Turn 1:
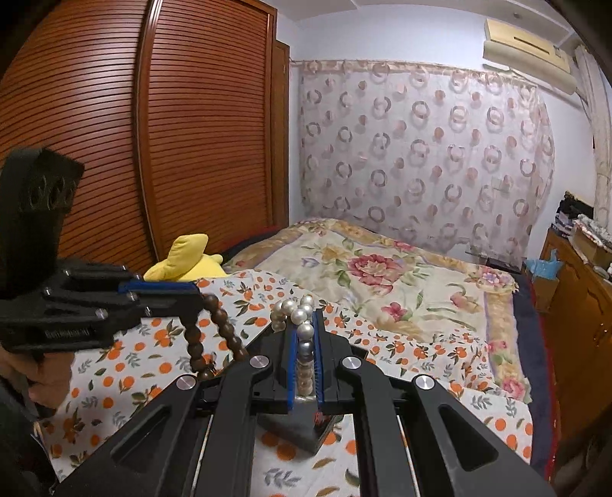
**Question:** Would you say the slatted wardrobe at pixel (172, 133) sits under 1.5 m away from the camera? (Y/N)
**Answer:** Y

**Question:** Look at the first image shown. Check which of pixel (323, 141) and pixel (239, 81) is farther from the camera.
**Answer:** Depth comparison of pixel (323, 141) and pixel (239, 81): the farther is pixel (323, 141).

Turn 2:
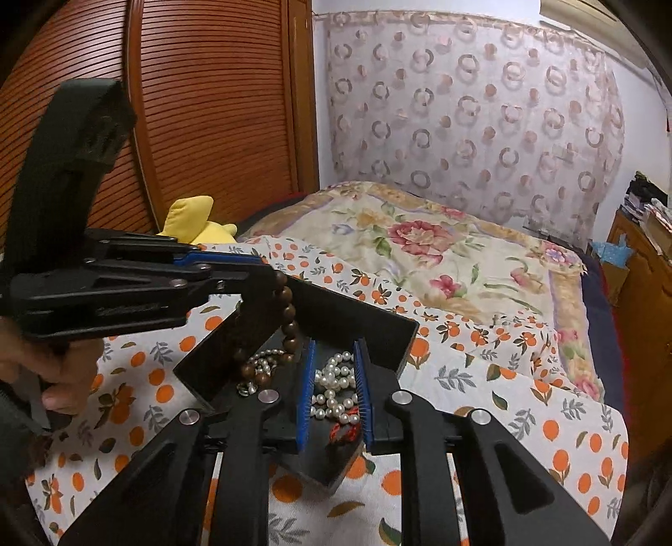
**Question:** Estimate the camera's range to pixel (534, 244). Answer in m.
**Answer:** Pixel (534, 244) lies at roughly 0.902 m from the camera.

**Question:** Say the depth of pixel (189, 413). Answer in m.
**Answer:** Pixel (189, 413) lies at roughly 0.066 m from the camera.

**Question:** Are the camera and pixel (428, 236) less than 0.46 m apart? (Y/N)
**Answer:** N

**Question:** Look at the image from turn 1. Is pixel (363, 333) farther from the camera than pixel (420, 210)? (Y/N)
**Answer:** N

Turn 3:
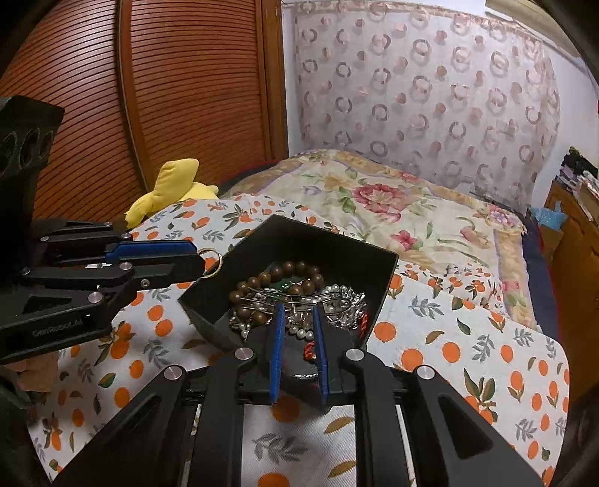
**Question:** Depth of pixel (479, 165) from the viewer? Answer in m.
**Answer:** The scene depth at pixel (479, 165) is 1.300 m.

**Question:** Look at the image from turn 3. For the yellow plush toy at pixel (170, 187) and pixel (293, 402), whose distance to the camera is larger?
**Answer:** Looking at the yellow plush toy at pixel (170, 187) and pixel (293, 402), the one further back is the yellow plush toy at pixel (170, 187).

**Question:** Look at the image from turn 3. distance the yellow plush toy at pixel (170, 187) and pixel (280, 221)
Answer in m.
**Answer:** Pixel (280, 221) lies at a distance from the yellow plush toy at pixel (170, 187) of about 0.431 m.

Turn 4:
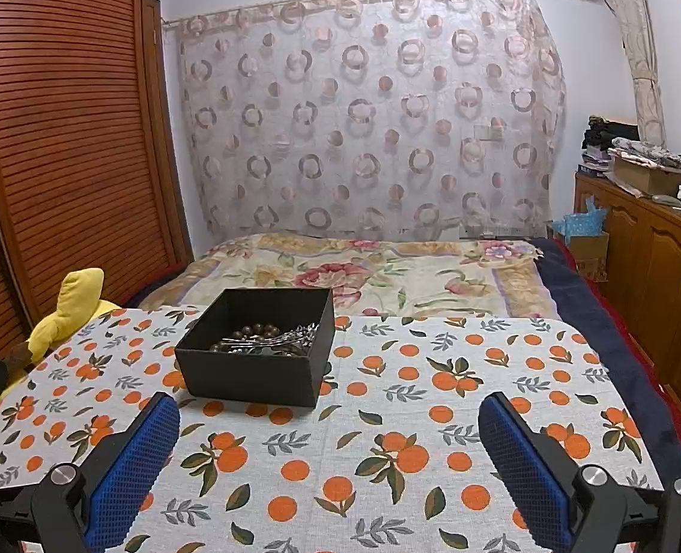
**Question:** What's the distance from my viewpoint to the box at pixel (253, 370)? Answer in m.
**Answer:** In this image, the depth of the box at pixel (253, 370) is roughly 0.302 m.

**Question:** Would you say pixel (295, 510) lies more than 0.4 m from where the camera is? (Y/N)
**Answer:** N

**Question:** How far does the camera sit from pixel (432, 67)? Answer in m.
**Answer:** Pixel (432, 67) lies at roughly 1.800 m from the camera.

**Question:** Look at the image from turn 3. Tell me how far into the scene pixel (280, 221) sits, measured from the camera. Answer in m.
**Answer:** The camera is separated from pixel (280, 221) by 0.228 m.

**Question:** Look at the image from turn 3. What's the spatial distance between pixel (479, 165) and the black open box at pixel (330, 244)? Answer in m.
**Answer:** In the real scene, pixel (479, 165) and the black open box at pixel (330, 244) are separated by 1.894 m, point to point.

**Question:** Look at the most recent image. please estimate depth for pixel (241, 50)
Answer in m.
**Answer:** Pixel (241, 50) is at a depth of 1.889 m.

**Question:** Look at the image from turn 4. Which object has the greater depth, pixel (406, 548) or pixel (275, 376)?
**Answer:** Of pixel (406, 548) and pixel (275, 376), the one sitting further away is pixel (275, 376).

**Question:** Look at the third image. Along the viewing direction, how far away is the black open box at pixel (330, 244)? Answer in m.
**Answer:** The black open box at pixel (330, 244) is at a depth of 0.210 m.

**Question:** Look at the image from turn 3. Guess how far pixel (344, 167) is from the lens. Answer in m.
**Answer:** The z-distance from the camera to pixel (344, 167) is 1.145 m.

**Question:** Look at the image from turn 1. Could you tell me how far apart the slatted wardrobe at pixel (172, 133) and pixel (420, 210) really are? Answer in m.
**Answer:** Measured in 3D, the distance from the slatted wardrobe at pixel (172, 133) to pixel (420, 210) is 1.811 m.

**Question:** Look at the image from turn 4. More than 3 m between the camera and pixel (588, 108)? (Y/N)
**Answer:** N

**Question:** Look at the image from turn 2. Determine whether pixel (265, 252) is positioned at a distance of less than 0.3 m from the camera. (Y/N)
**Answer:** N

